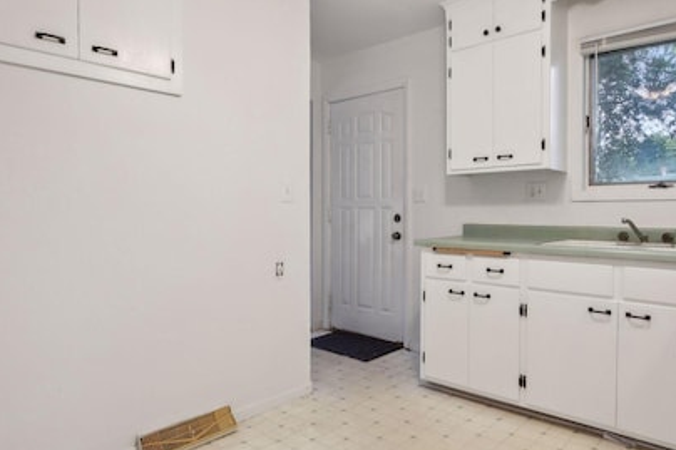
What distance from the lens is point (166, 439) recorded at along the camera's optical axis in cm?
216

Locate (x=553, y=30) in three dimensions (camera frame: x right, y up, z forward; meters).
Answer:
(1.19, 1.07, 2.63)

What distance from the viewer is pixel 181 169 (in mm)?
2257

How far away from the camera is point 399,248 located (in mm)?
3786

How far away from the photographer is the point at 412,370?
10.5 ft

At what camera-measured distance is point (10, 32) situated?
175 centimetres

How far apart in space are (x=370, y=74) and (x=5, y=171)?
277 cm

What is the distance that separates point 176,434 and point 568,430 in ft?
6.09

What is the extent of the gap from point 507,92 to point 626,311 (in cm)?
134

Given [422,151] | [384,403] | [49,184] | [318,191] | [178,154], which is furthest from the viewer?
[318,191]

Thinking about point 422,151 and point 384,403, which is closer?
point 384,403

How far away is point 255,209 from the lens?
101 inches

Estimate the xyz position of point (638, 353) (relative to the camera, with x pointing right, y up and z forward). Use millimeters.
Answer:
(1336, -573, 2074)

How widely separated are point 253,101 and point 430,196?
5.17ft

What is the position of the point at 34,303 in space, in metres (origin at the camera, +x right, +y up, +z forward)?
(-1.12, -0.29, 1.83)

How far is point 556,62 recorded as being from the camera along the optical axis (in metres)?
2.67

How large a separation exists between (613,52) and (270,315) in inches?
95.1

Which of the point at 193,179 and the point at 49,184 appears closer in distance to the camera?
the point at 49,184

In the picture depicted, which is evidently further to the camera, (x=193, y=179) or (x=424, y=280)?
(x=424, y=280)

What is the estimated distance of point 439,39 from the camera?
3.45m

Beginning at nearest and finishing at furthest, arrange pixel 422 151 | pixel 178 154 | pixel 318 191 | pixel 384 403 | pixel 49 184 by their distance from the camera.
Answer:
pixel 49 184 → pixel 178 154 → pixel 384 403 → pixel 422 151 → pixel 318 191

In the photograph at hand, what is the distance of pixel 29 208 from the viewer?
71.6 inches

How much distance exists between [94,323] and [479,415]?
190 cm
